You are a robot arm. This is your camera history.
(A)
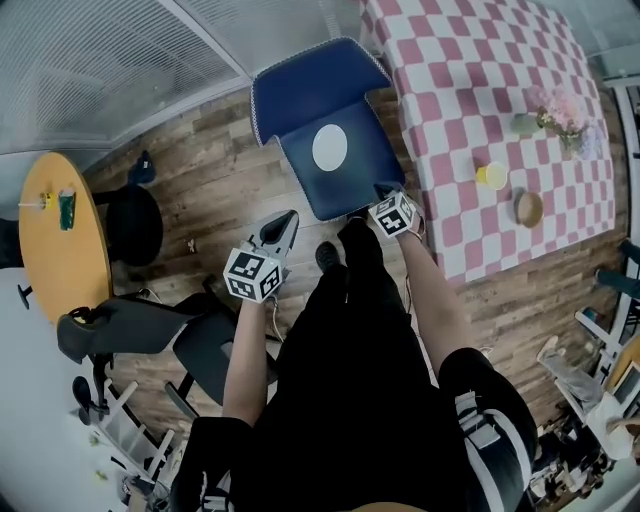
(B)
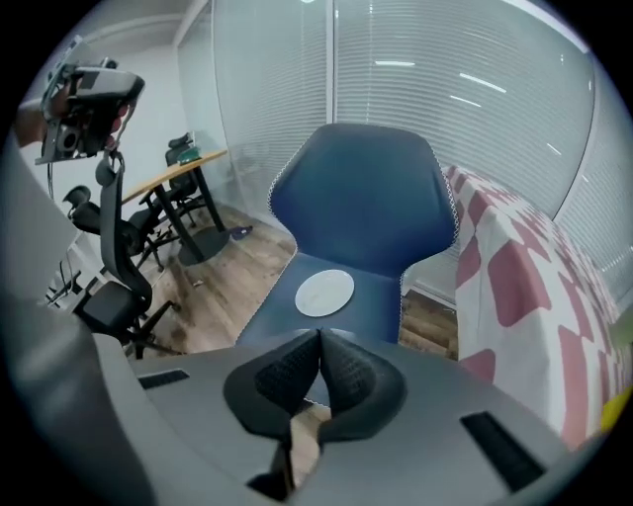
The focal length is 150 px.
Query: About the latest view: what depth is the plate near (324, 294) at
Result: 42.9 cm
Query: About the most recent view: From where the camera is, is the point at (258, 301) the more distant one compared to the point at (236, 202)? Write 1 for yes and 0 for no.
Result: 0
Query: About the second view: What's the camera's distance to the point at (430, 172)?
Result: 26.8 cm
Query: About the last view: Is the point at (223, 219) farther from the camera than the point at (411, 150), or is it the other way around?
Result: the point at (223, 219)
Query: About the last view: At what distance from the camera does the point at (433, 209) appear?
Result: 28.1 cm
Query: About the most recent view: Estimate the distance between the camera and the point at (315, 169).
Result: 35.0 cm
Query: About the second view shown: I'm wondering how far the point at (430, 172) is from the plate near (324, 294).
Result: 41.0 cm
